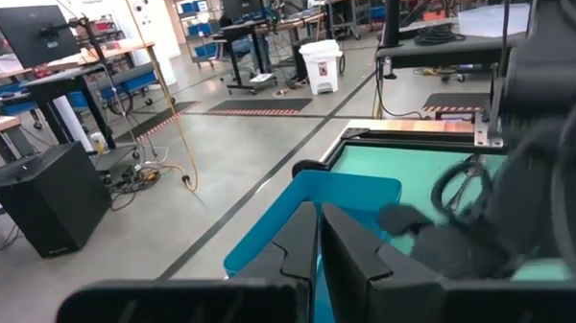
Given point [291, 135] and point [37, 262], return the one closer to the camera.
Point [37, 262].
Distance of point [468, 222] from the lens (meters)?
0.25 m.
nearer the camera? point [183, 221] or point [471, 196]
Point [471, 196].
